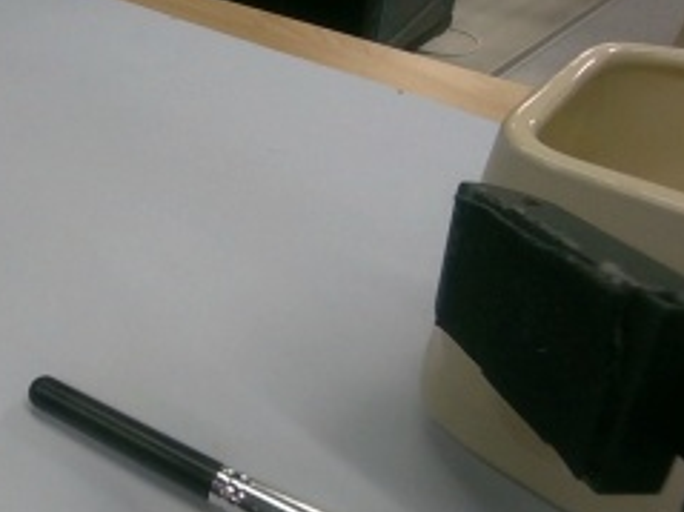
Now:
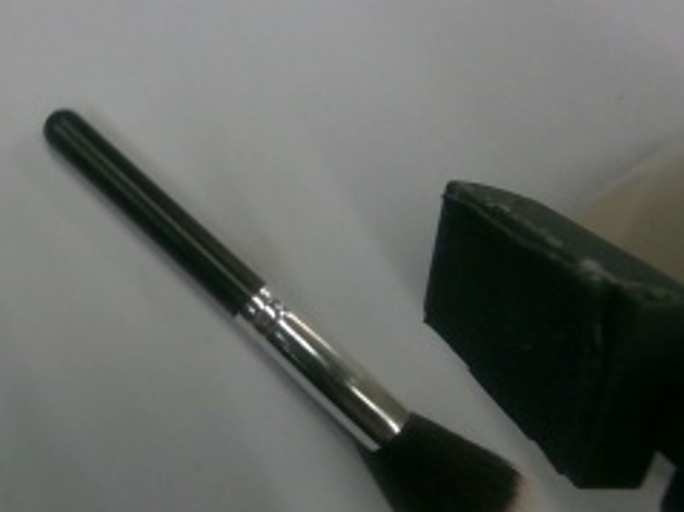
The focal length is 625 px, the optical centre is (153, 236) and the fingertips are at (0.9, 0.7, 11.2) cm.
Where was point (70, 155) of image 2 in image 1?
[50, 407]
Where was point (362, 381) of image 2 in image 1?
out of view
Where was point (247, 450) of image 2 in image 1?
out of view
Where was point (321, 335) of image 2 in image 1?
[283, 493]
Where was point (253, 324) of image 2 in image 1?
[223, 498]
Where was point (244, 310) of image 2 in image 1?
[213, 487]
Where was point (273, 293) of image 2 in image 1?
[234, 470]
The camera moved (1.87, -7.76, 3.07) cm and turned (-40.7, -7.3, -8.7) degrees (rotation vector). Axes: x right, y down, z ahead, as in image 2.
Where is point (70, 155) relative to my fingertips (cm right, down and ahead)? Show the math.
In image 1: (50, 407)
Lens distortion: small
Corrected for the turn = (50, 407) rotated by (40.7, 7.3, 8.7) degrees = (140, -72)
Shift in y = -72 − 155 = -227 px
Pixels from centre = -72 − 236 = -308 px
Depth = (focal length × move down − pixels from centre × move ahead) ÷ shift = (625 × (-7.76) − (-308) × 3.07) ÷ (-227) = (-4850 − (-945.56)) ÷ (-227) = -3904.44 ÷ (-227) = 17.2 cm
Right of the camera = (x − centre x) × depth ÷ focal length = (70 − 153) × 17.2 ÷ 625 = -2.3 cm
Down from the camera = (y − centre y) × depth ÷ focal length = (155 − 236) × 17.2 ÷ 625 = -2.2 cm
From the fingertips = (right, down, depth) − fingertips = (-2.3, -2.2, 17.2) − (0.9, 0.7, 11.2) = (-3.2, -2.9, 6.0) cm
Between the fingers? no
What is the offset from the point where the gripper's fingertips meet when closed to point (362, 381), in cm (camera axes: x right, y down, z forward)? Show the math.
In image 1: out of view, so can't triangulate
Estimated depth ≈ 14.9 cm
Right of the camera = (x − centre x) × depth ÷ focal length = (362 − 153) × 14.9 ÷ 625 = 5.0 cm
Down from the camera = (y − centre y) × depth ÷ focal length = (381 − 236) × 14.9 ÷ 625 = 3.5 cm
From the fingertips = (right, down, depth) − fingertips = (5.0, 3.5, 14.9) − (0.9, 0.7, 11.2) = (4.1, 2.8, 3.7) cm
Between the fingers? no
